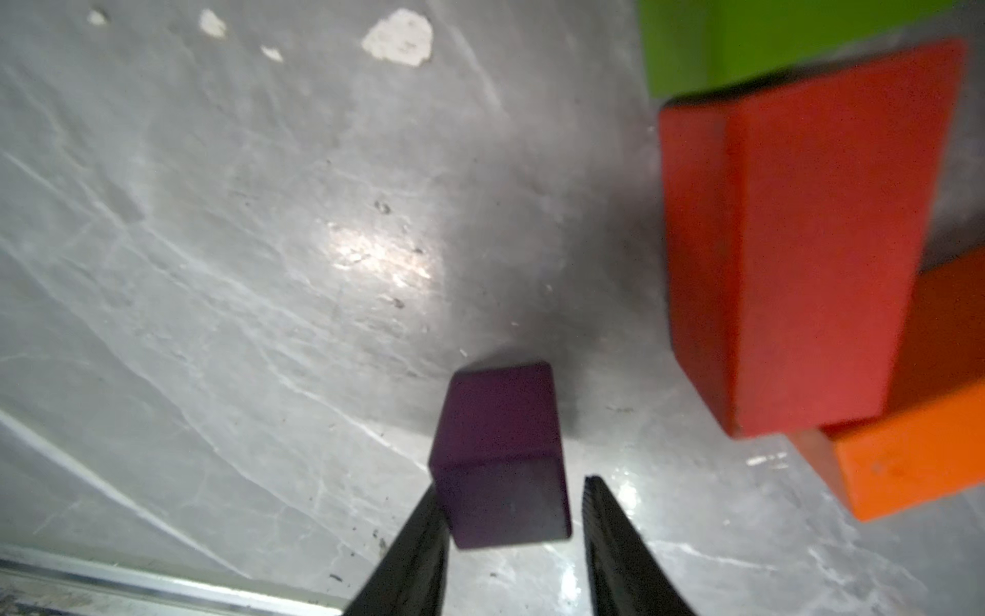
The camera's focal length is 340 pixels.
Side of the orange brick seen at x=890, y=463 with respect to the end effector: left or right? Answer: right
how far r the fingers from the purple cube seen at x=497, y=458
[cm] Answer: About 2.9 cm straight-line.
